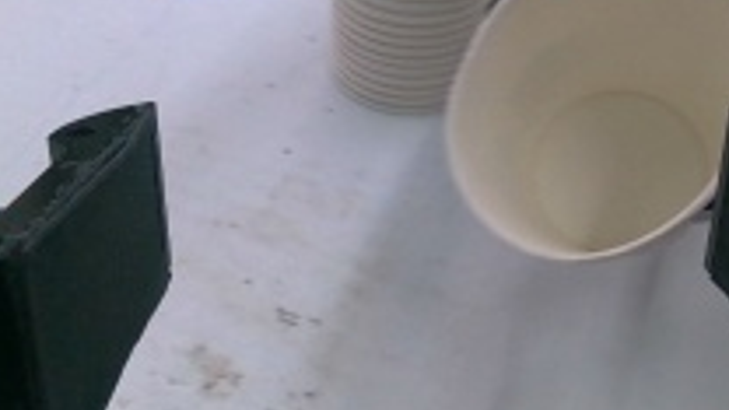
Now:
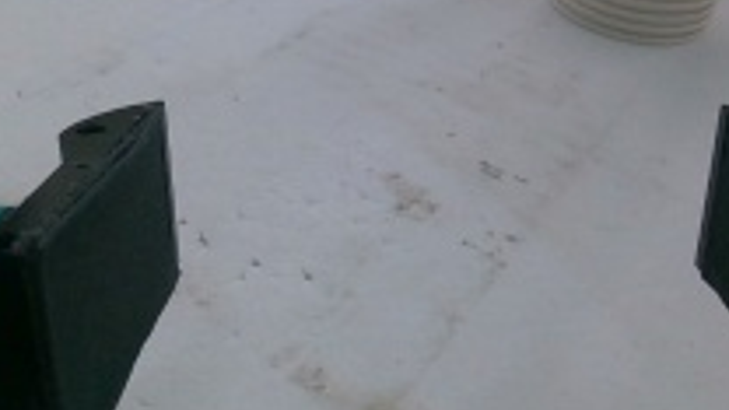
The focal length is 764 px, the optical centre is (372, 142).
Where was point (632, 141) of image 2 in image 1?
[414, 244]
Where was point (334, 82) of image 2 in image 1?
hidden
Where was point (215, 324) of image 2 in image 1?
out of view
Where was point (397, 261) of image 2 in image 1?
out of view
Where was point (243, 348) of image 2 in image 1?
out of view
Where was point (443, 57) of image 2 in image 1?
[234, 182]
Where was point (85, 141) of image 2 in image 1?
on the gripper
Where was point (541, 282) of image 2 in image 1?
out of view
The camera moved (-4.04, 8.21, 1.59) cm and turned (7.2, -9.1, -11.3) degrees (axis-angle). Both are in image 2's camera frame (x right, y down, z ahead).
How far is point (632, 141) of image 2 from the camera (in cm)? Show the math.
In image 1: (414, 244)
Lens distortion: small
Without the rotation = (414, 244) rotated by (-7.2, 9.1, 11.3) degrees = (508, 365)
Disparity in y = 365 - 141 = 224 px
Pixels from centre = 365 - 142 = 223 px
Depth = (focal length * move down - pixels from centre * move ahead) / disparity = (764 * 8.21 - 223 * 1.59) / 224 = (6272.44 - 354.57) / 224 = 5917.87 / 224 = 26.4 cm
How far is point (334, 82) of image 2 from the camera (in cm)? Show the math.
In image 1: hidden, so can't triangulate
Depth by eye ≈ 27.6 cm
